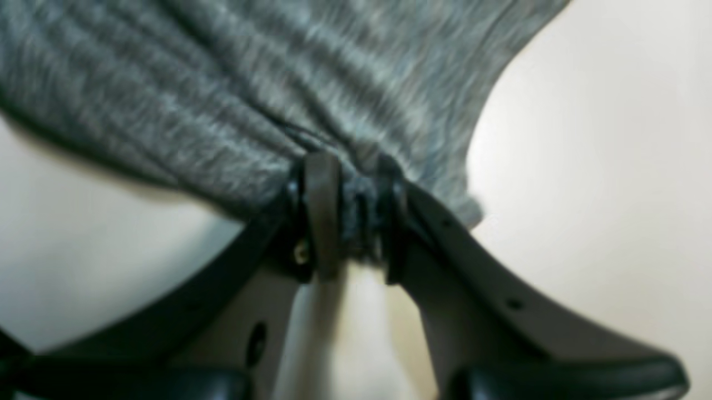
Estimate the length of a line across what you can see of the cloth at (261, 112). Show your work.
Actual size ≈ 16.4 cm
Edges: (11, 112), (480, 112)
Size in pixels = 480 − 11 = 469 px
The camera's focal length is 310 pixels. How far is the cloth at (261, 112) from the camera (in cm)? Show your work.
Distance from the camera = focal length × actual size ÷ size in pixels = 310 × 16.4 ÷ 469 = 10.8 cm
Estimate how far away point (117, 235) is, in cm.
10.7
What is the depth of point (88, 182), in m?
0.105
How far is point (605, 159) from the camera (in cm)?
15.3
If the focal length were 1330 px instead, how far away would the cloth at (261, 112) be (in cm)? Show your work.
Distance from the camera = focal length × actual size ÷ size in pixels = 1330 × 16.4 ÷ 469 = 46.5 cm
